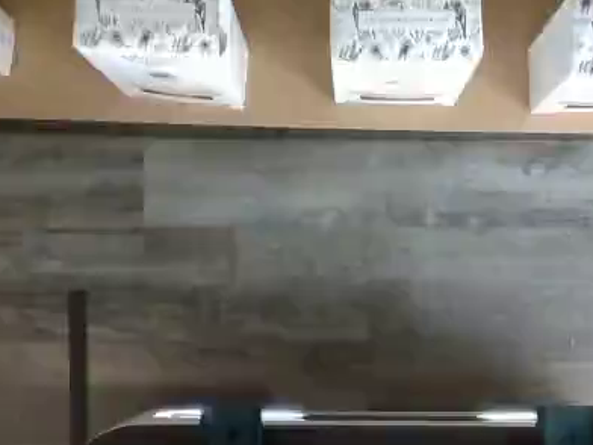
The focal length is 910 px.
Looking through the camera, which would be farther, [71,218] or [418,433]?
[71,218]

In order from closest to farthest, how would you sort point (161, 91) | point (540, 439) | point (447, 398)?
point (540, 439) < point (161, 91) < point (447, 398)

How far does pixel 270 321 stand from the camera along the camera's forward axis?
98.6 centimetres

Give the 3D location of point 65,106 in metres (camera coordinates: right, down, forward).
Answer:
(-0.234, -0.116, 0.949)

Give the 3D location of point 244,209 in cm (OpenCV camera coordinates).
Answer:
(-5.7, -1.4, 99.9)

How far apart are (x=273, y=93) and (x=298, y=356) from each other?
28.0 cm

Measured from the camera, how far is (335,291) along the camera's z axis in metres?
0.98

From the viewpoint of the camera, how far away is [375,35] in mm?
752

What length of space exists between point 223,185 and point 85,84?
175mm

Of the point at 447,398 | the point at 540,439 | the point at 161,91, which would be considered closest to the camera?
the point at 540,439

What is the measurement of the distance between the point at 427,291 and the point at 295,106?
242 millimetres

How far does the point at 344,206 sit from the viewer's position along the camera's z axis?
993 millimetres

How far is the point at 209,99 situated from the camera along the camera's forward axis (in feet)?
2.98

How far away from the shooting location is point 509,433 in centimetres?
62.6

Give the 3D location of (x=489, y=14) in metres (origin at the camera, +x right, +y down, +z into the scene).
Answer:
(0.195, -0.209, 0.938)

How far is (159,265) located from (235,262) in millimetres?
83

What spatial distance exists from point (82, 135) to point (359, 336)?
374mm

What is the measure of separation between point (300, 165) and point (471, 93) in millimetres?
199

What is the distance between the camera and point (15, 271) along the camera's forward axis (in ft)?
3.31

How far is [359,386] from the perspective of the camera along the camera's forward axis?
974 millimetres

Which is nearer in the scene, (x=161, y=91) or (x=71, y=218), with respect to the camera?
(x=161, y=91)

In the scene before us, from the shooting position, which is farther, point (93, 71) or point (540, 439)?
point (93, 71)

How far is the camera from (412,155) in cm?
99.4
